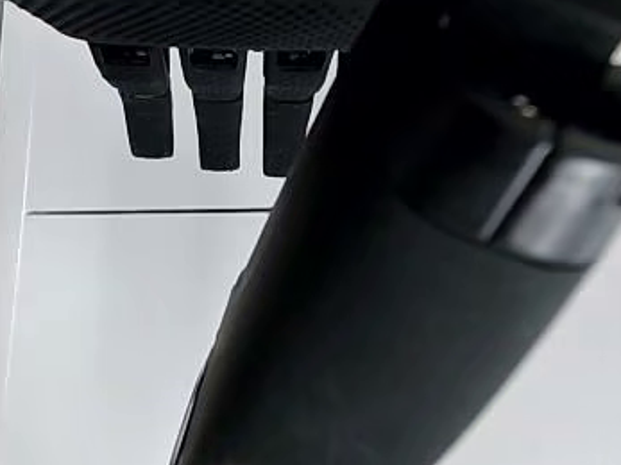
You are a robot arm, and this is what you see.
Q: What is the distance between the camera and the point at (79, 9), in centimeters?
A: I'd say 7.4 cm.
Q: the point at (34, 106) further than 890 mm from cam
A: no
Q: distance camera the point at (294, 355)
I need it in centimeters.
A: Its depth is about 4.8 cm.
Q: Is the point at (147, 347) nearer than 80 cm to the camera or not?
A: yes
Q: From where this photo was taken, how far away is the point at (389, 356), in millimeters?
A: Around 46 mm.
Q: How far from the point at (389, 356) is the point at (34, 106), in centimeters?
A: It's about 61.0 cm.
